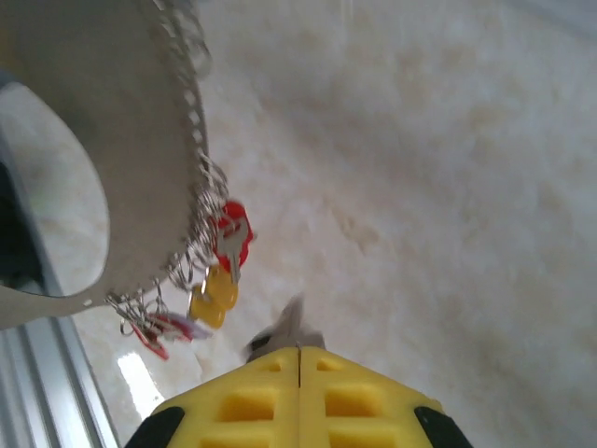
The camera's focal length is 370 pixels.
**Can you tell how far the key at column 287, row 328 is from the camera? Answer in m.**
0.331

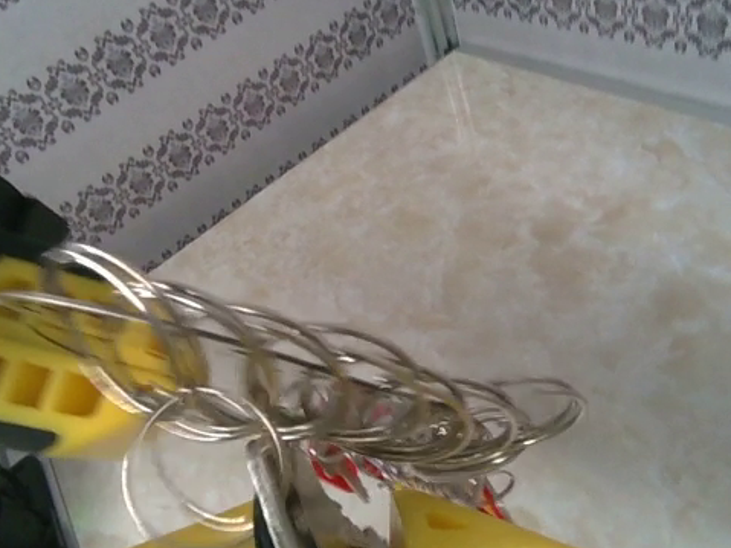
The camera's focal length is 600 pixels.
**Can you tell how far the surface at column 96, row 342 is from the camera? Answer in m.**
0.148

